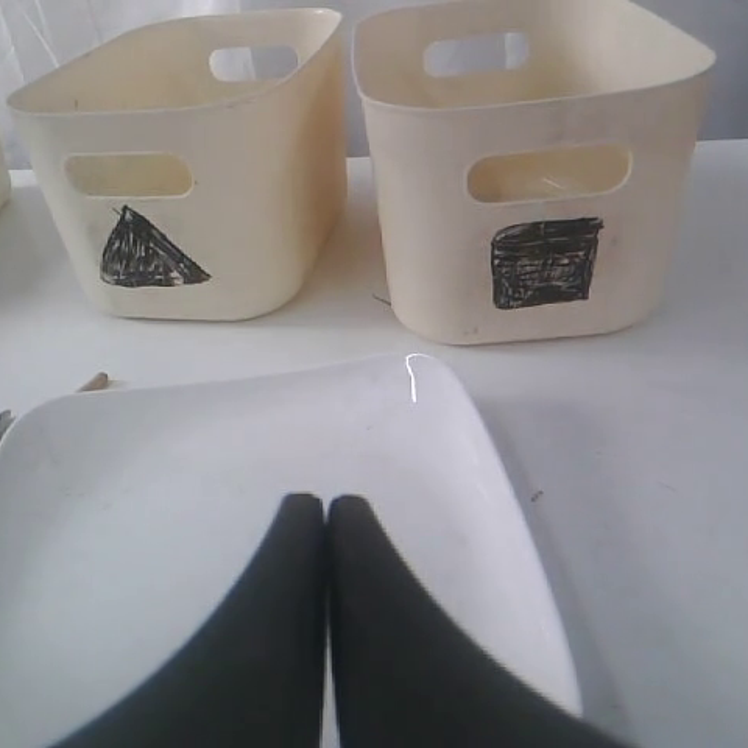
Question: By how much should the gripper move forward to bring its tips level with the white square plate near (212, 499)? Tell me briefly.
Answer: 187 mm or so.

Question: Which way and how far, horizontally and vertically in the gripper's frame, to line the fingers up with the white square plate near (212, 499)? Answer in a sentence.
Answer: It's 45 mm left and 106 mm down.

